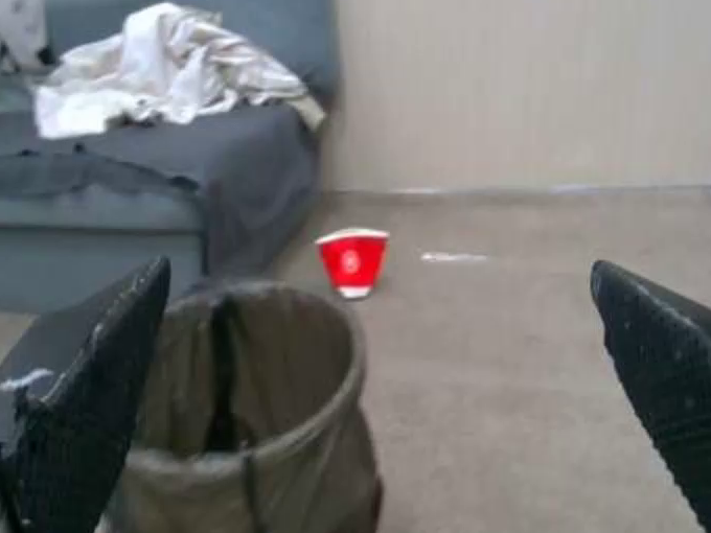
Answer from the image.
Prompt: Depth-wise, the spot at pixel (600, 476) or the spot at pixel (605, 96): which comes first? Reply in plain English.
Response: The nearer one is the spot at pixel (600, 476).

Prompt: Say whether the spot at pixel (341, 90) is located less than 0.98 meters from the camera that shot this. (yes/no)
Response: no

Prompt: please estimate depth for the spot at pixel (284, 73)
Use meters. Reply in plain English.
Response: Somewhere near 1.40 meters.

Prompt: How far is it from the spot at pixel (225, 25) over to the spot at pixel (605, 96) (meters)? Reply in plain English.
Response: The distance is about 1.09 meters.

